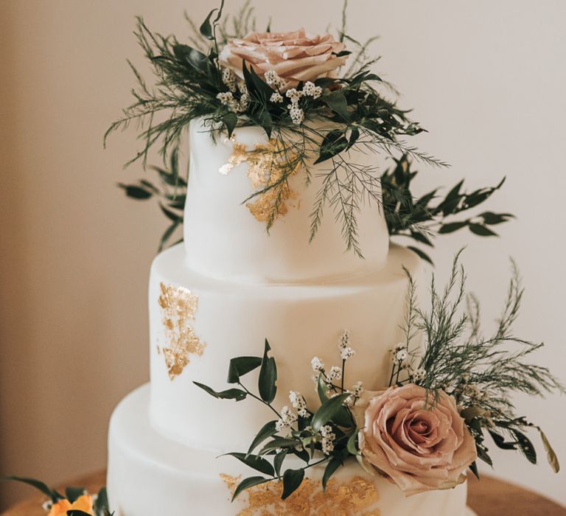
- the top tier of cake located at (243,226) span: 0.15 meters.
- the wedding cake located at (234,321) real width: 0.26 meters.
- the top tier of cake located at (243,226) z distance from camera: 0.81 meters.
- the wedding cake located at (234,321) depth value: 0.80 meters.
